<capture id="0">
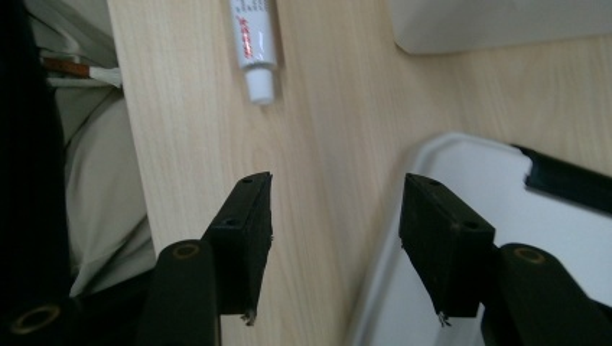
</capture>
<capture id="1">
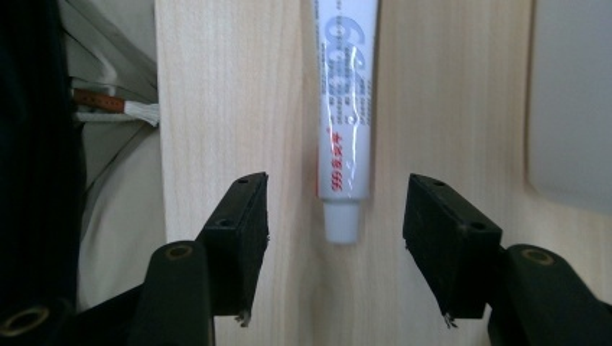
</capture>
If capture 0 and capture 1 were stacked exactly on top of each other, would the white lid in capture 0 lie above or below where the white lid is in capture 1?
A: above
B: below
A
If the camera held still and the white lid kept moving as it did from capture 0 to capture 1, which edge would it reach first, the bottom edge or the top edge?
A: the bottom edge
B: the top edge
A
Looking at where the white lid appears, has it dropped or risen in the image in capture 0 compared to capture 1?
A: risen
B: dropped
A
